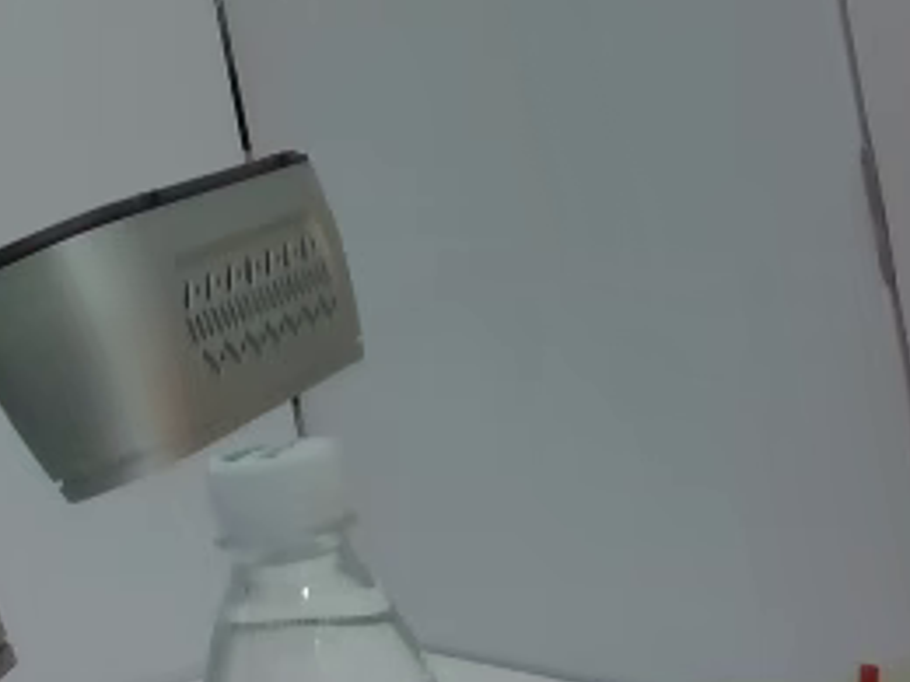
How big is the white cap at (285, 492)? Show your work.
Real size ≈ 3.0 cm
Endpoints: (216, 507), (343, 481)
Size in pixels = √((343 − 216)² + (507 − 481)²) = 130 px
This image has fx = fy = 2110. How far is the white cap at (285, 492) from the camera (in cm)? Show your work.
Distance from the camera = focal length × real size / size in pixels = 2110 × 3.0 / 130 = 48.7 cm
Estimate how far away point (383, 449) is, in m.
0.998
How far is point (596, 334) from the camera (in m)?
0.846
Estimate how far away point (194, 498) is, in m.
1.034
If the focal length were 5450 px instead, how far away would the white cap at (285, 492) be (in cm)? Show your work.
Distance from the camera = focal length × real size / size in pixels = 5450 × 3.0 / 130 = 125.8 cm
